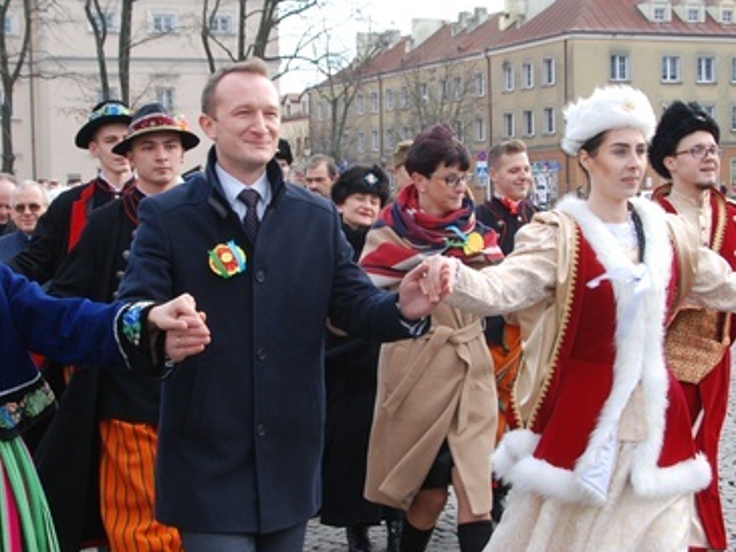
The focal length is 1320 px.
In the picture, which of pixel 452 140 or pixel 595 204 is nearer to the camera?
pixel 595 204

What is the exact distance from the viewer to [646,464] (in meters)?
4.06

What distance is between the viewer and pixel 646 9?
243 ft

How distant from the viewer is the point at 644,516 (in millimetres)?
4043

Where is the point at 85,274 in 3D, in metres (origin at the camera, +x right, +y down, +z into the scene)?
(-1.20, 0.00, 5.60)

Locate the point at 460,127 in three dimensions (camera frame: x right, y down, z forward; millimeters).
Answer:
(5171, -8271, 74154)

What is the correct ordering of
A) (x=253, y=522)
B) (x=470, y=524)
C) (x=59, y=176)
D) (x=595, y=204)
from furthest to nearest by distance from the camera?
(x=59, y=176) > (x=470, y=524) > (x=595, y=204) > (x=253, y=522)

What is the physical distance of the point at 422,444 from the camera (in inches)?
225

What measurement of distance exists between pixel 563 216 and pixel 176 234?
1287 millimetres

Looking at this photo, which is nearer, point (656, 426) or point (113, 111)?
point (656, 426)

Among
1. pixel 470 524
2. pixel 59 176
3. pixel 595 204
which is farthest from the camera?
pixel 59 176

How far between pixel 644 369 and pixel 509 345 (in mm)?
2506

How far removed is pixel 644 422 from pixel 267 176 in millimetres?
1387

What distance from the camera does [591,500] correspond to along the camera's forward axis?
159 inches

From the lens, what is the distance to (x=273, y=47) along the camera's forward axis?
47.3 meters

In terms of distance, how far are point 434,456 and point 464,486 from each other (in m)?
0.20

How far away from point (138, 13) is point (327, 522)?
56135mm

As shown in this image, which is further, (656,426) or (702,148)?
(702,148)

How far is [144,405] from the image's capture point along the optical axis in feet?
17.4

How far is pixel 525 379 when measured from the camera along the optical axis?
4.44 m

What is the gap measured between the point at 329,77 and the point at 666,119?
37.4 m

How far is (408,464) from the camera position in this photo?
5.72m

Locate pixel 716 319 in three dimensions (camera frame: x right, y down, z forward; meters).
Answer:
(1.43, 0.18, 5.46)
